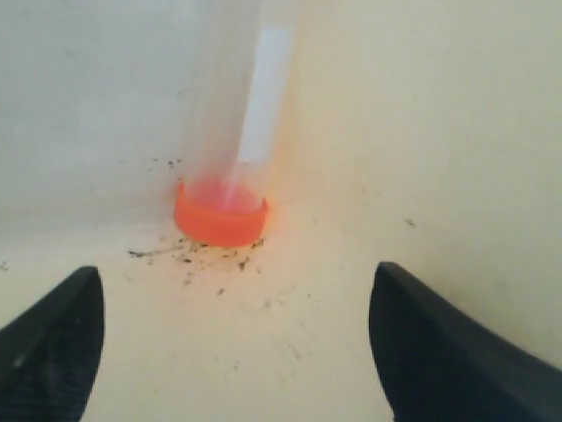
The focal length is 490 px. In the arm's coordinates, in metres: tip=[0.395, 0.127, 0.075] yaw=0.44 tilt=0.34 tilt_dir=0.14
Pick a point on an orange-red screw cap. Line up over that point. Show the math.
Orange-red screw cap: pixel (218, 215)
Where the gripper would land: (173, 168)
Gap right in the image ~ 0.018 m
Gap up in the image ~ -0.022 m
Image right, in the arm's axes = (cos(yaw), sin(yaw)) = (cos(0.44), sin(0.44)) = (0.905, 0.426)
Image up, in the arm's axes = (-sin(yaw), cos(yaw)) = (-0.426, 0.905)
Move = gap right * image right + gap up * image up = 0.018 * (0.905, 0.426) + (-0.022) * (-0.426, 0.905) = (0.026, -0.012) m
Target = tip + move = (0.395, 0.127) + (0.026, -0.012) = (0.421, 0.115) m
Distance to move = sqrt(0.026**2 + (-0.012)**2) = 0.029 m
Lined up before moving (within 0.02 m)? 0.029 >= 0.02, so no
